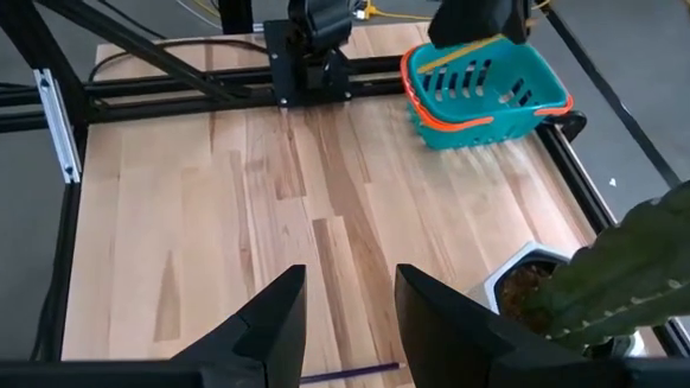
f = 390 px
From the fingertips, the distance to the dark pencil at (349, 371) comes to 14.9 inches.
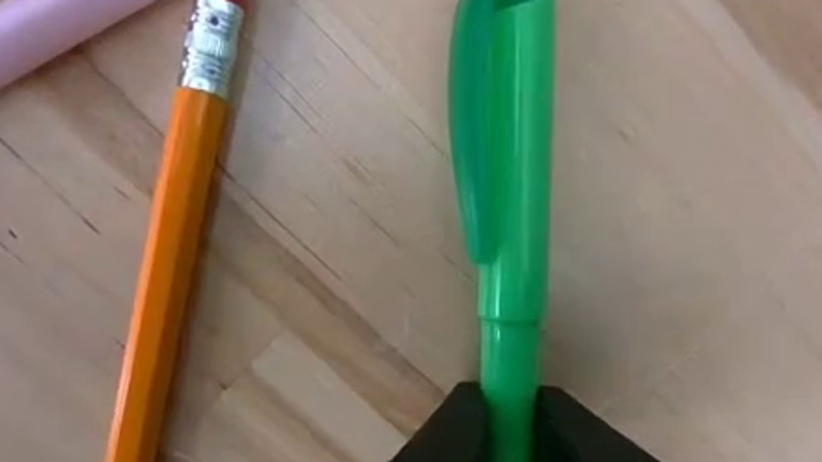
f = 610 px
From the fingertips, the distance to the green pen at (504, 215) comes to 1.6 inches.
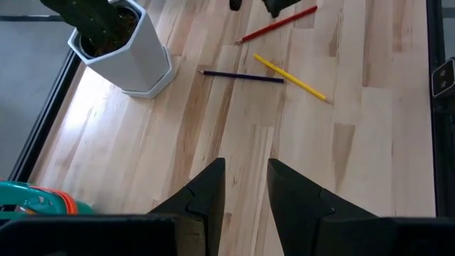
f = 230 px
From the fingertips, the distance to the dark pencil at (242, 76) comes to 14.1 inches.
